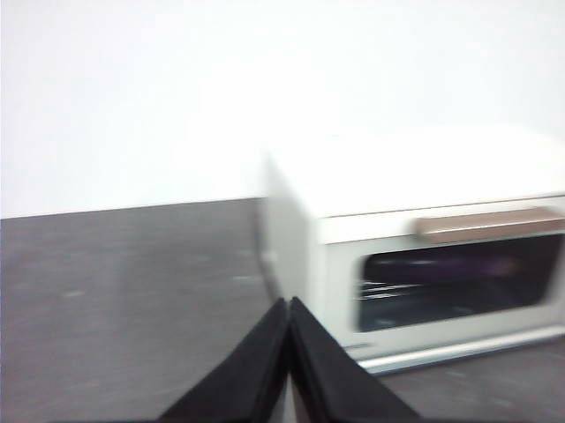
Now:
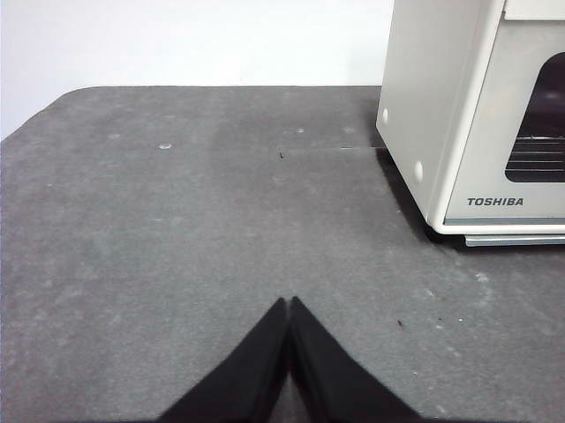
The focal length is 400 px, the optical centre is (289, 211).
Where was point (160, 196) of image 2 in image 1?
[73, 358]
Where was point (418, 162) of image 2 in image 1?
hidden
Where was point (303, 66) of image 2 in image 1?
[203, 186]
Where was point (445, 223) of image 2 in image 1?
hidden
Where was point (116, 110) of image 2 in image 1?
[21, 251]
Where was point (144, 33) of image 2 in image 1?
[47, 170]
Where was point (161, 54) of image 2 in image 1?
[65, 186]
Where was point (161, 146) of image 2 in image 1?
[70, 294]
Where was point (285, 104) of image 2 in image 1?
[189, 226]
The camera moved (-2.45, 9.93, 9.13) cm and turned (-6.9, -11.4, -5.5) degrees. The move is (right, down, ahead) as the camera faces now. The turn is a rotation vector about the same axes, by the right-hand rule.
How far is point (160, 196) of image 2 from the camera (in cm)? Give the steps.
Same point in image 1: (73, 358)
Lens distortion: small
Corrected for the turn = (73, 358) rotated by (6.9, 11.4, 5.5) degrees = (163, 281)
Disparity in y = 281 − 196 = 85 px
Pixels from centre = 281 − 211 = 70 px
Depth = (focal length × move down − pixels from centre × move ahead) ÷ disparity = (400 × 9.93 − 70 × 9.13) ÷ 85 = (3972 − 639.1) ÷ 85 = 3332.9 ÷ 85 = 39.2 cm
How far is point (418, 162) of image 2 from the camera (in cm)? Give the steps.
Same point in image 1: hidden, so can't triangulate
Depth by eye ≈ 32.8 cm
